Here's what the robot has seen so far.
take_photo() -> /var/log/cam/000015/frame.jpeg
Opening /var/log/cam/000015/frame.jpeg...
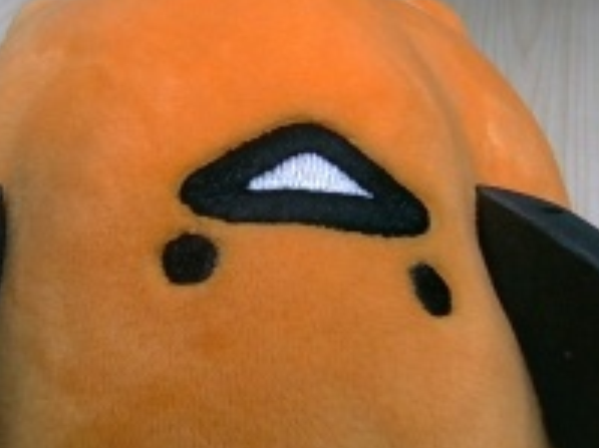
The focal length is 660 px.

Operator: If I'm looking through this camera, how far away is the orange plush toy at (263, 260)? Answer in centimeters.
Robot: 7.6 cm
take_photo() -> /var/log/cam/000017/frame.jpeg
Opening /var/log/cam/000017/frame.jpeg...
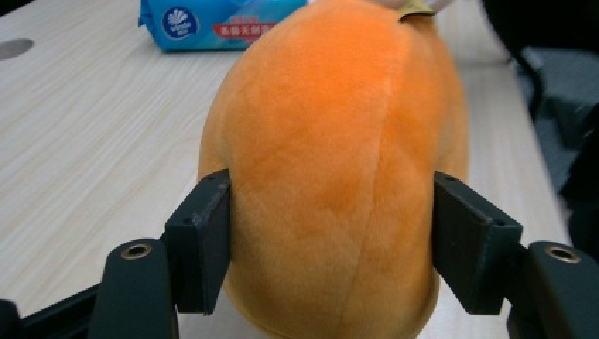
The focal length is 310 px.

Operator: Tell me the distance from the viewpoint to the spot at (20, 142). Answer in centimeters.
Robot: 23.6 cm
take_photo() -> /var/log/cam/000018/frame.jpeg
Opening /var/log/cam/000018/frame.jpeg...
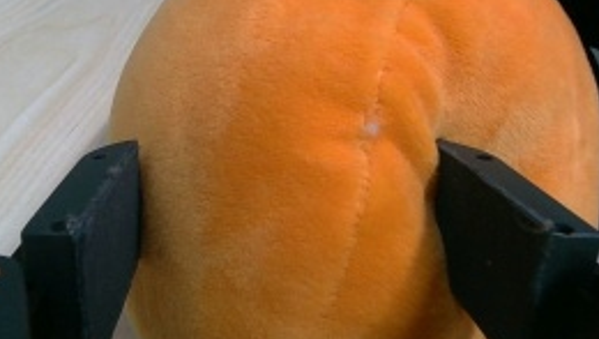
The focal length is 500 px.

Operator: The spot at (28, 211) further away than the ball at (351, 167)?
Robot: Yes
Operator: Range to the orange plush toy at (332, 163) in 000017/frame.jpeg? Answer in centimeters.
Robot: 7.2 cm
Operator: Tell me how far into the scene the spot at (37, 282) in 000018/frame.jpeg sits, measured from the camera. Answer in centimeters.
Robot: 6.4 cm
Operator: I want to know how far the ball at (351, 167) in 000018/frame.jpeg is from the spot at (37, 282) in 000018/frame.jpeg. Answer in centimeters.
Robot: 5.0 cm
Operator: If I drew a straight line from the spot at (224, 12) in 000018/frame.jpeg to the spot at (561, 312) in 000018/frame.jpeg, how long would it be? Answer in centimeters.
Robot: 7.1 cm
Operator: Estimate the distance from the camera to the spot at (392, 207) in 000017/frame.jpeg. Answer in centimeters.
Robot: 7.2 cm
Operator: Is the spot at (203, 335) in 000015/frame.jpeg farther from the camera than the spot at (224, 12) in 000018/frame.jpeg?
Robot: No
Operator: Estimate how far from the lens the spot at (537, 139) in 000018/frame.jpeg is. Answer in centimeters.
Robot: 9.9 cm
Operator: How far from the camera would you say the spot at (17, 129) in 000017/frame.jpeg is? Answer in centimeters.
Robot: 24.6 cm
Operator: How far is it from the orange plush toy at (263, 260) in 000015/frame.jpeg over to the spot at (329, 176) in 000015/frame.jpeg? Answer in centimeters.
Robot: 1.4 cm
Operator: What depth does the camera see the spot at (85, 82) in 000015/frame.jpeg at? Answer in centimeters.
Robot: 8.1 cm
